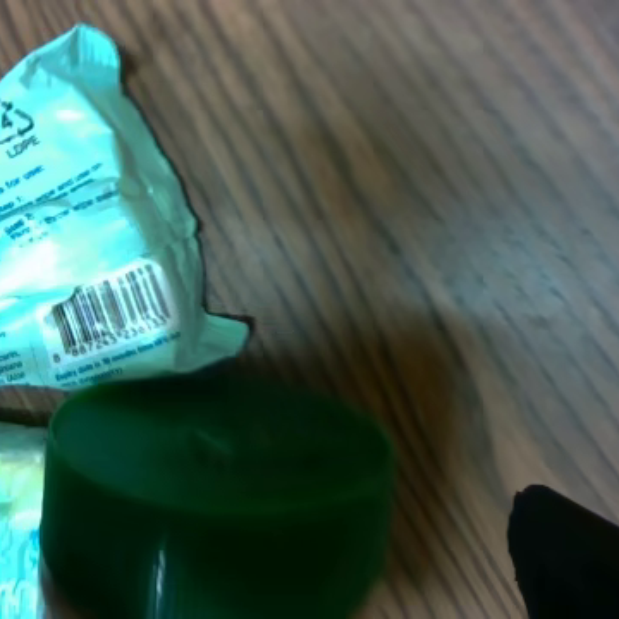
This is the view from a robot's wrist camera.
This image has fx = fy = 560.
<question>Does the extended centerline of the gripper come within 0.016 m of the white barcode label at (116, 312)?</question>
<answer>no</answer>
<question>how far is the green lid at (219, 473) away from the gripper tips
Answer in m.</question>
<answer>0.009 m</answer>
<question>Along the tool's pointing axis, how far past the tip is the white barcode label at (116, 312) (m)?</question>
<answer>0.036 m</answer>
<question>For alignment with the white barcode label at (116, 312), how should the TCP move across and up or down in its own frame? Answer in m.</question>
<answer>left: 0.030 m, up: 0.020 m</answer>
